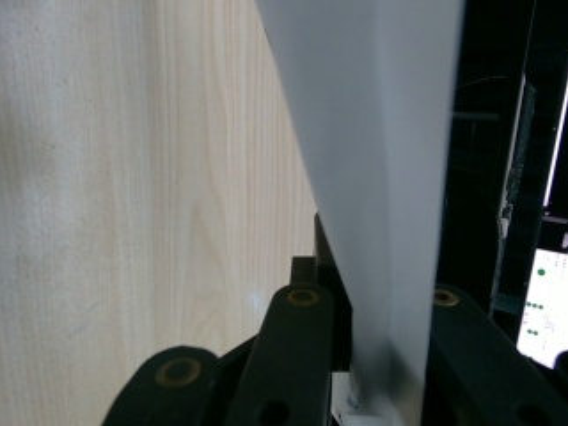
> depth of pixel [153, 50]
~0.201 metres
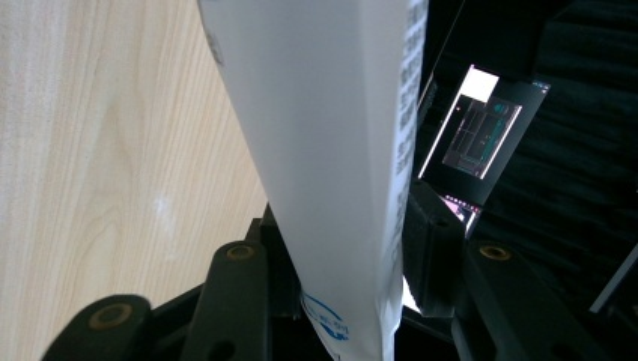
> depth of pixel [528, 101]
~1.135 metres
